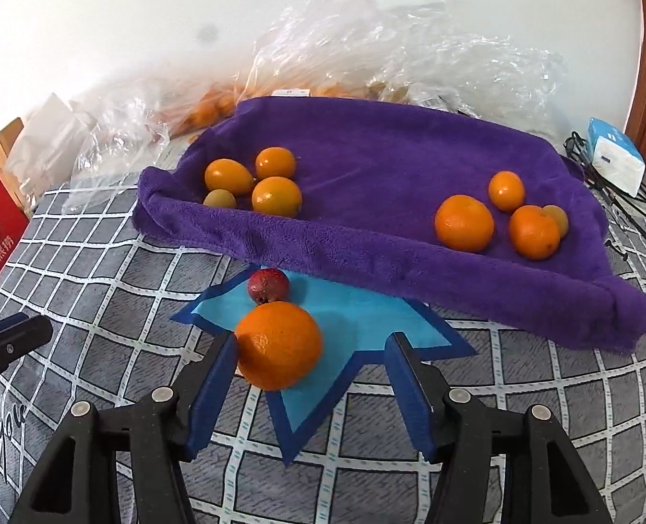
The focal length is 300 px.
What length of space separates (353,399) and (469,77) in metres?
0.382

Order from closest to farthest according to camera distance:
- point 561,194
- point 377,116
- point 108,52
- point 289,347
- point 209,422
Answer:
point 209,422, point 289,347, point 561,194, point 377,116, point 108,52

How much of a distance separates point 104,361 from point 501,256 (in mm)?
270

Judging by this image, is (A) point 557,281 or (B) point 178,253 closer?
(A) point 557,281

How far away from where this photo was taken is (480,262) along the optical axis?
13.5 centimetres

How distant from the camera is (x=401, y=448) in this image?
11.3cm

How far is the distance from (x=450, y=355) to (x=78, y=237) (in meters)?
0.335

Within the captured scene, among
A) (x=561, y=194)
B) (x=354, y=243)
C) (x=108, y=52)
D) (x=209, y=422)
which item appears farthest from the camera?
(x=108, y=52)

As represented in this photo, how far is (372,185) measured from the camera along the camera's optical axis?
22.9cm

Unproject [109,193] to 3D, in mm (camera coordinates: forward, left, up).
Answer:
(251, 228, 74)

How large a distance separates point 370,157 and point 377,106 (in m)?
0.072

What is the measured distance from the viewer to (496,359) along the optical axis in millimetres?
136

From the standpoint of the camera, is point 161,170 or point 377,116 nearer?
point 161,170

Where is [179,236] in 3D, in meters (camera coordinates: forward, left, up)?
(0.199, 0.105, 0.019)

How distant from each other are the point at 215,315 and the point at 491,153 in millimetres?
291

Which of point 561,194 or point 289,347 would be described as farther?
point 561,194

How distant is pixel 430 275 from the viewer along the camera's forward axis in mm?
148

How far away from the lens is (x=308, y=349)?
0.113 metres

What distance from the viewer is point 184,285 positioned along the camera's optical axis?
0.180 m

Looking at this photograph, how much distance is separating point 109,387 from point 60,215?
25.6cm

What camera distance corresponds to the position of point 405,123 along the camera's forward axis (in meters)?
0.276

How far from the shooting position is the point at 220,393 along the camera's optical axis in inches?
3.28

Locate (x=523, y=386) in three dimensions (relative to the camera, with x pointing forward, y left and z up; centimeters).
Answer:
(12.3, -10.9, -6.7)
